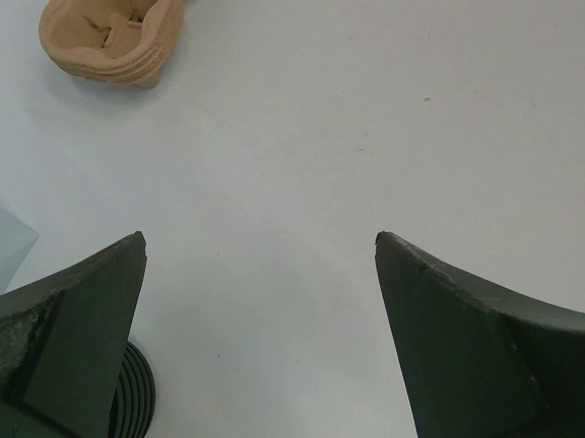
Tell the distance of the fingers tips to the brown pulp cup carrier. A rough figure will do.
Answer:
Something like 31 centimetres.
